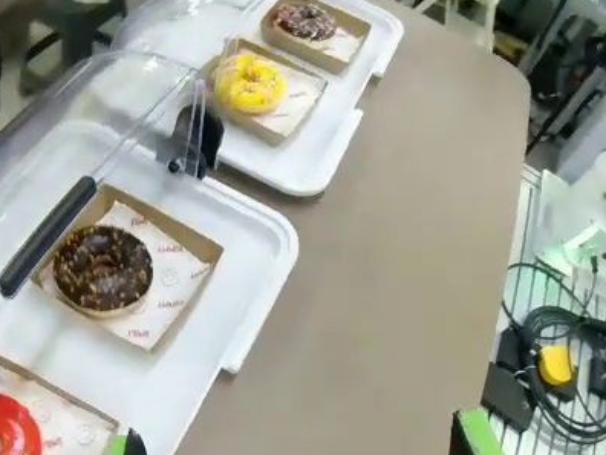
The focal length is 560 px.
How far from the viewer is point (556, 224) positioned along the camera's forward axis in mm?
932

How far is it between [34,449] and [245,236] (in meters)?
0.293

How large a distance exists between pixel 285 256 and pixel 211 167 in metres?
0.127

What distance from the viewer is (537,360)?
759 millimetres

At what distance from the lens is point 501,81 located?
92.6 centimetres

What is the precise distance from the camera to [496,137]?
0.820m

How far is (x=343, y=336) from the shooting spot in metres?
0.549

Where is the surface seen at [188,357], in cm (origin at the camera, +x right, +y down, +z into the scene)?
(-10.2, 11.6, 48.0)

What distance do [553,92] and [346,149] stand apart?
7.165ft

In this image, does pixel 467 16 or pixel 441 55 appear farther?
pixel 467 16

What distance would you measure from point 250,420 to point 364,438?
0.111 metres

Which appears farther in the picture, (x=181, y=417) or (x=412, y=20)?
(x=412, y=20)

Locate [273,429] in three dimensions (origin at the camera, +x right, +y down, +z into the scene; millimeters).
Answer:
(-25, 180, 473)

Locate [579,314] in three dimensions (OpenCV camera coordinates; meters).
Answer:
(0.470, 0.138, 0.853)

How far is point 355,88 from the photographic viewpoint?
76.6 cm

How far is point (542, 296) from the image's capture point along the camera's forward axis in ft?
2.847

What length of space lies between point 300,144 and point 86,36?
1213 millimetres

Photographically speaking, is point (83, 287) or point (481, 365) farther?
point (481, 365)

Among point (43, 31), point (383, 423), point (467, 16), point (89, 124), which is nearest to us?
point (89, 124)

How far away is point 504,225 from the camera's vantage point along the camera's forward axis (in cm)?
71.2

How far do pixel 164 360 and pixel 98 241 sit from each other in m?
0.126

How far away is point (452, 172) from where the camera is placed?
2.421ft

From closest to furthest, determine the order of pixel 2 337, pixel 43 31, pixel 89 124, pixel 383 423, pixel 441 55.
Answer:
pixel 89 124, pixel 2 337, pixel 383 423, pixel 441 55, pixel 43 31
